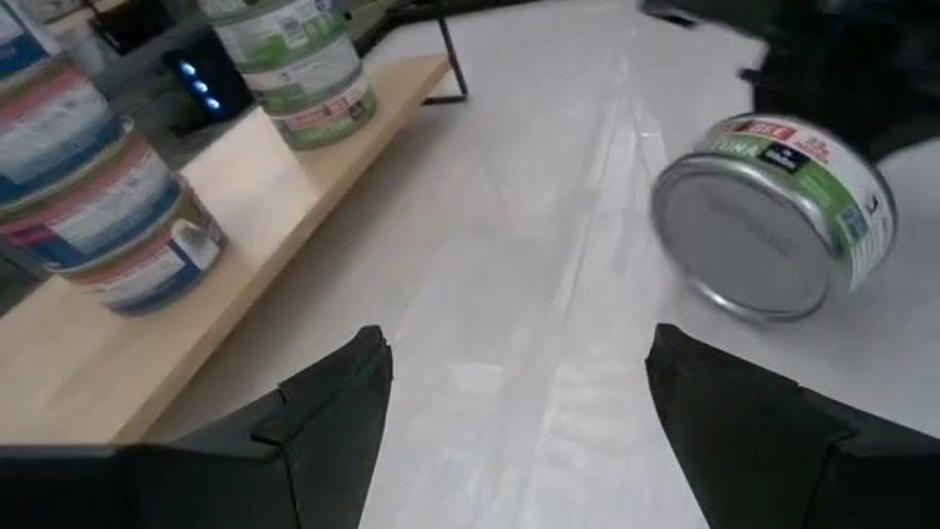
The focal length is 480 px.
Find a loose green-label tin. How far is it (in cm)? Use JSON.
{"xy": [776, 216], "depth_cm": 17.4}
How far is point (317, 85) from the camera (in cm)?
34.0
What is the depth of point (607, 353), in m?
0.24
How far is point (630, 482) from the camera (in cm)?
19.2
